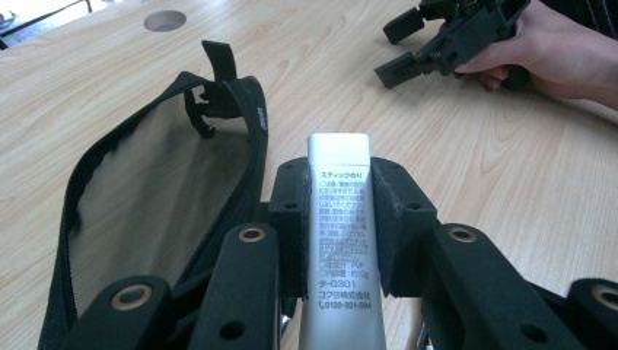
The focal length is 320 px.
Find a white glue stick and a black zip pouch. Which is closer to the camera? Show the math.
White glue stick: at (341, 325), depth ≈ 8.1 cm
Black zip pouch: at (163, 187), depth ≈ 24.4 cm
Depths: 8.1 < 24.4
Answer: white glue stick
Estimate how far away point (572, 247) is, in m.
0.227
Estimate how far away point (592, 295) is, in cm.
5.6
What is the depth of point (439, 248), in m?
0.069
